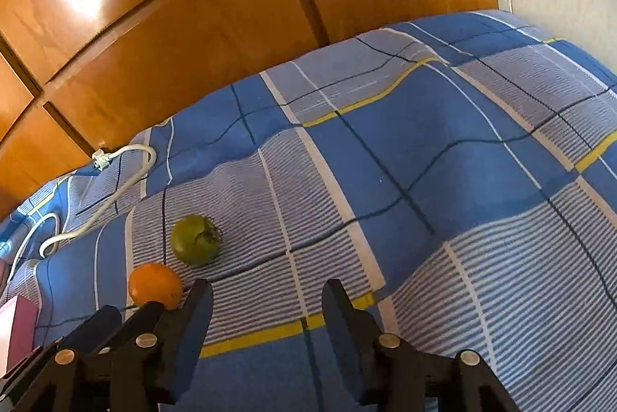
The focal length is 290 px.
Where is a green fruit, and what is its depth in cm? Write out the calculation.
Location: (196, 238)
Opposite edges: (187, 264), (203, 216)
Span in pixels = √((203 − 187)² + (264 − 216)²) = 51 px
Real span ≈ 3.2 cm
Depth = focal length × real span / span in pixels = 290 × 3.2 / 51 = 18.2 cm
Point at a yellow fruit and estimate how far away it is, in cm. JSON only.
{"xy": [152, 282], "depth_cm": 16.4}
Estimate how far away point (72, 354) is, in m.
0.06
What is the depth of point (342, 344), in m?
0.08
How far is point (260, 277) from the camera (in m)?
0.16
